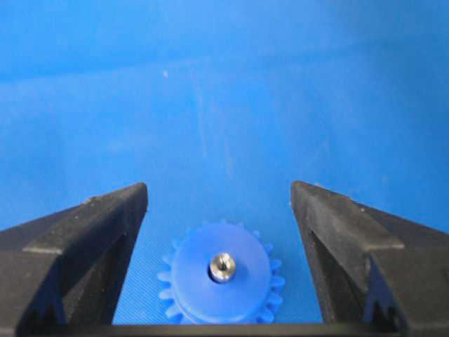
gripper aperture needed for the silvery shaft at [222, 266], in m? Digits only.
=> 0.012
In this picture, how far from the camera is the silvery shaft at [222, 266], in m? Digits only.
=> 0.213
